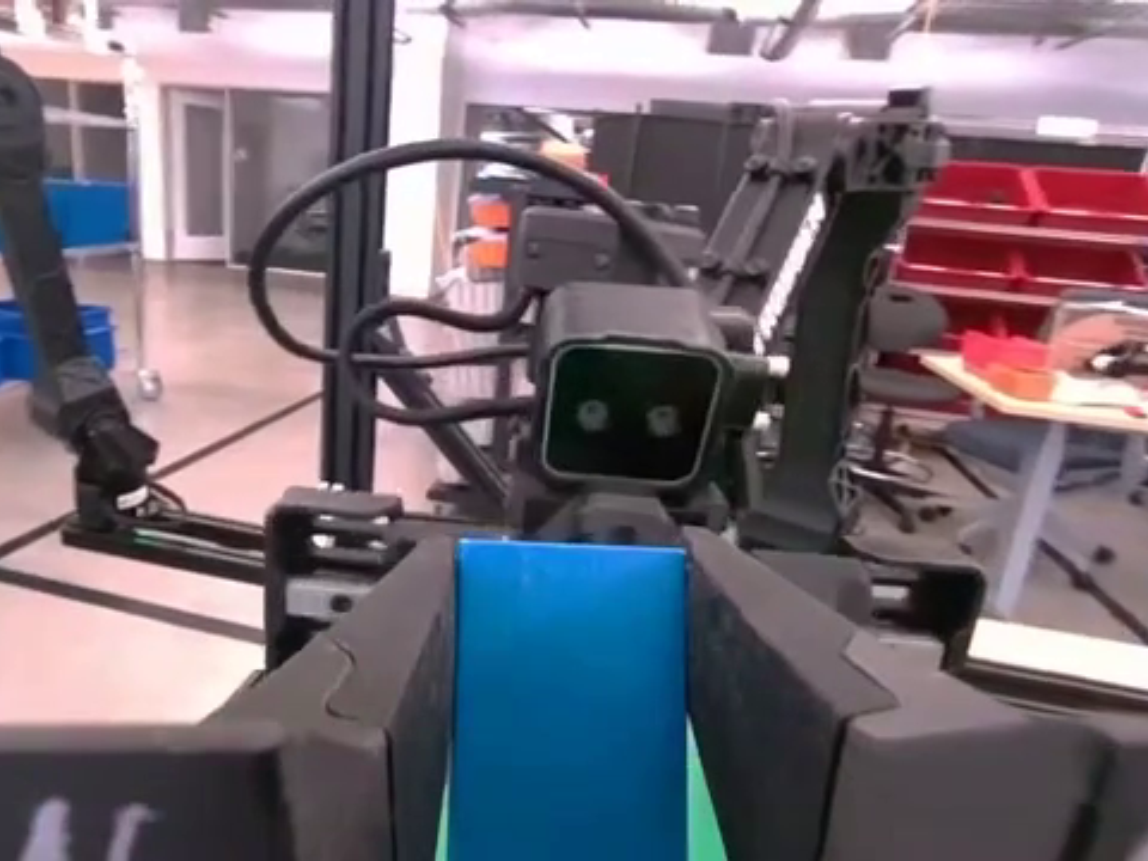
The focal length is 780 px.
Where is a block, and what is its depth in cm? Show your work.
Pixel: (563, 694)
Edge pixels: (455, 700), (684, 707)
Size in the image = √((684 − 455)² + (707 − 700)²) = 229 px
True size ≈ 2.7 cm
Distance = focal length × true size ÷ size in the image = 780 × 2.7 ÷ 229 = 9.2 cm
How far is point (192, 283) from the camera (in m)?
5.289
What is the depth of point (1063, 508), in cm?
296.8
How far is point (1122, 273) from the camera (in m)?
3.044
